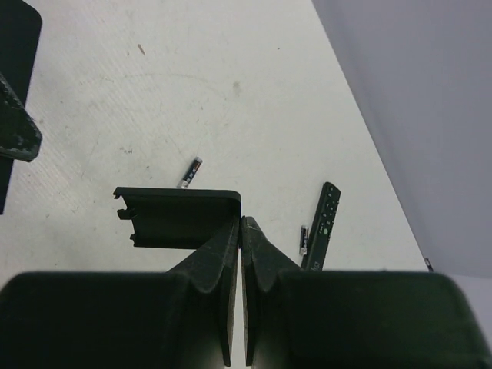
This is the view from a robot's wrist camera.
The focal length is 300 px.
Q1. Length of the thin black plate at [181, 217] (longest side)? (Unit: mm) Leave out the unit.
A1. 56

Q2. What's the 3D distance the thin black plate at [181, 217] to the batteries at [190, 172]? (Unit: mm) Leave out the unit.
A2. 200

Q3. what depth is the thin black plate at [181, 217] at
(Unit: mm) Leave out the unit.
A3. 142

